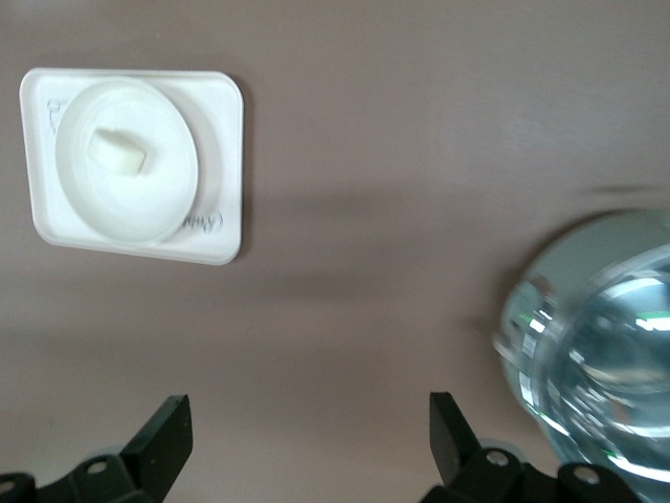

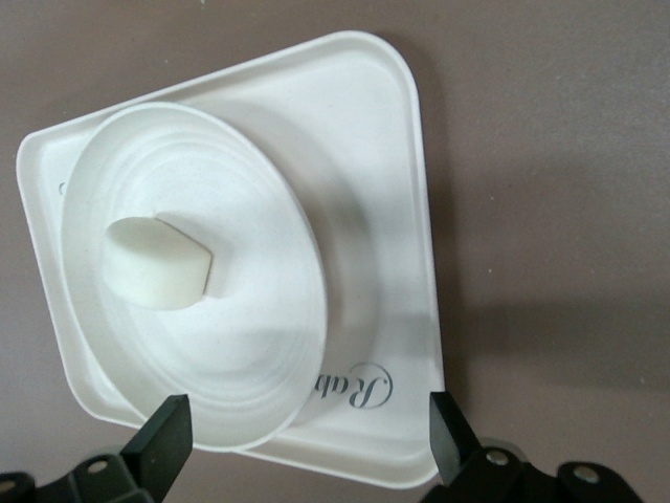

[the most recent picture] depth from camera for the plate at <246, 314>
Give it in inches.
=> Around 9.4 inches
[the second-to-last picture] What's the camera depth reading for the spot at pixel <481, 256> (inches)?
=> Around 17.1 inches
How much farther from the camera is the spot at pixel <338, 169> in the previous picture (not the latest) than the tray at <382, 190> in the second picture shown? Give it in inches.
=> 10.3 inches
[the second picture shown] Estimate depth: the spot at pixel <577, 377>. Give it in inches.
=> Around 6.7 inches
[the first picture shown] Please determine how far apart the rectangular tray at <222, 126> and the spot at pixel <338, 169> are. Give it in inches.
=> Around 5.7 inches
